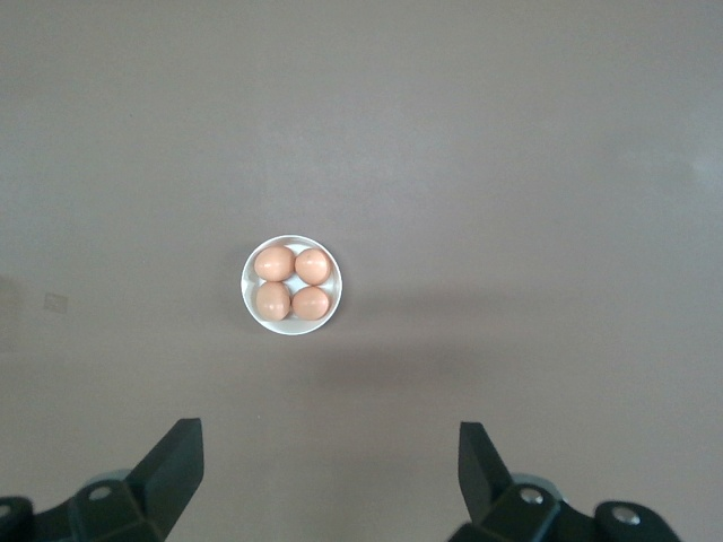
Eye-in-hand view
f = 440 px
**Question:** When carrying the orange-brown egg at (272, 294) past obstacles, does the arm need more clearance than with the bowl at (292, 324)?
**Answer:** No

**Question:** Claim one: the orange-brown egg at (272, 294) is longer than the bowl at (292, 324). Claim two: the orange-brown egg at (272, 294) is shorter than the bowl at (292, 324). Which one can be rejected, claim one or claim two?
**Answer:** Claim one

